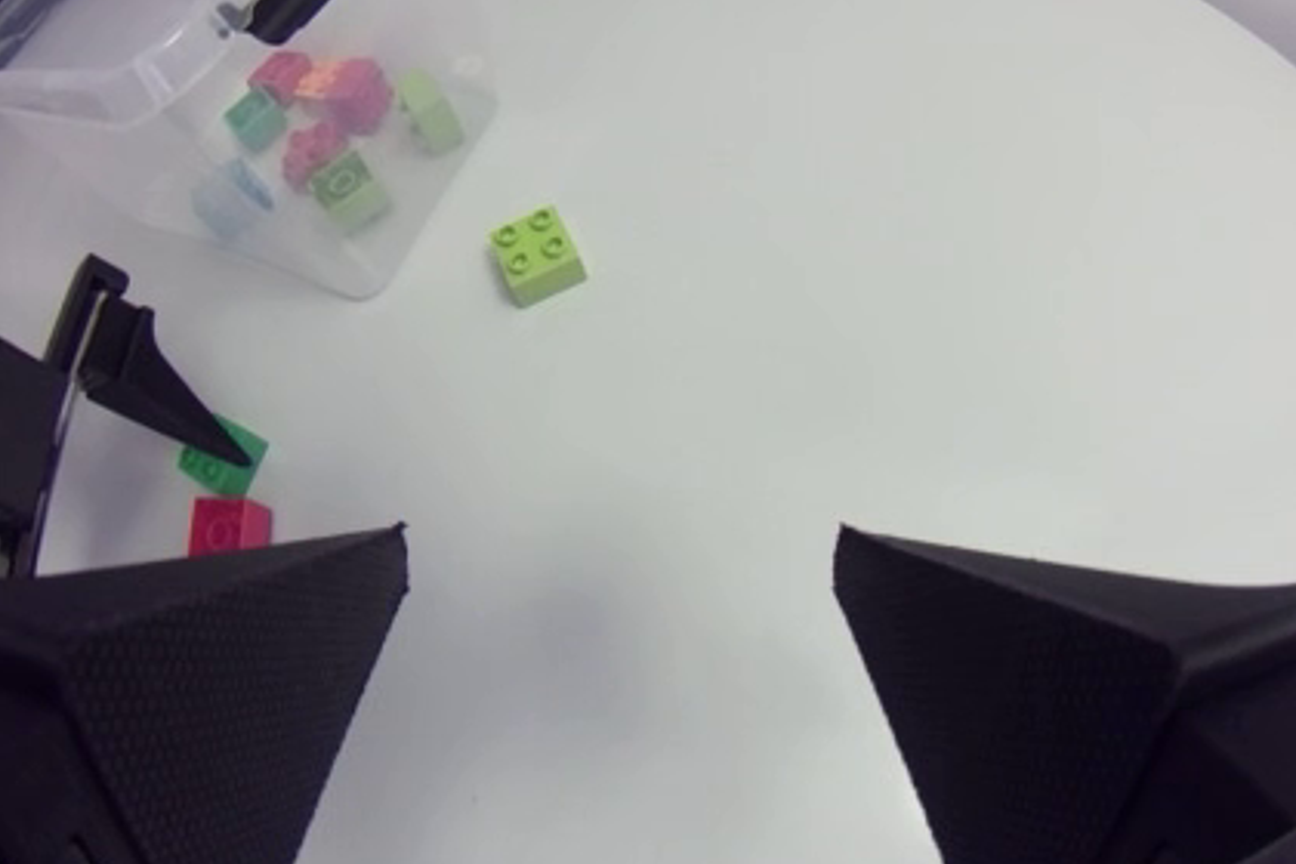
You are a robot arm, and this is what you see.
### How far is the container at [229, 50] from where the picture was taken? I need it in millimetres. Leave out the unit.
176

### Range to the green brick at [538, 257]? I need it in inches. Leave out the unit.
11.4

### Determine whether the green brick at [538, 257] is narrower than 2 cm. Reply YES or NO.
NO

